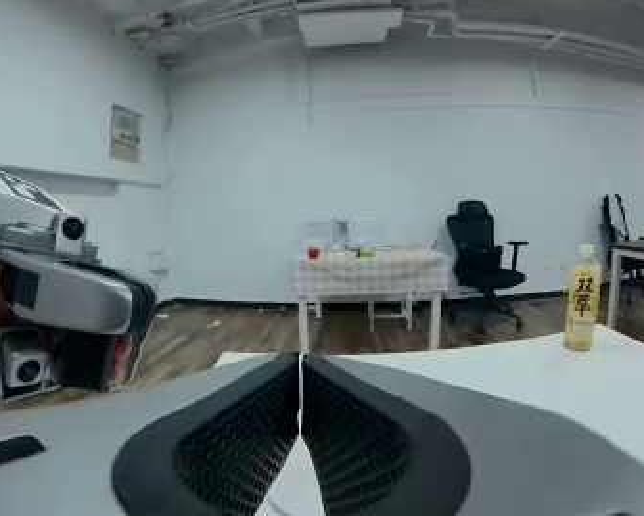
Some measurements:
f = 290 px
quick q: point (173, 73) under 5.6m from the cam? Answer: yes
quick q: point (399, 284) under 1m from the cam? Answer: no
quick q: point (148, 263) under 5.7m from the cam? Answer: yes
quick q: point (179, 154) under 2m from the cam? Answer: no
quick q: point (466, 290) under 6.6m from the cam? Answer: yes
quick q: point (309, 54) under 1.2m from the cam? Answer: no
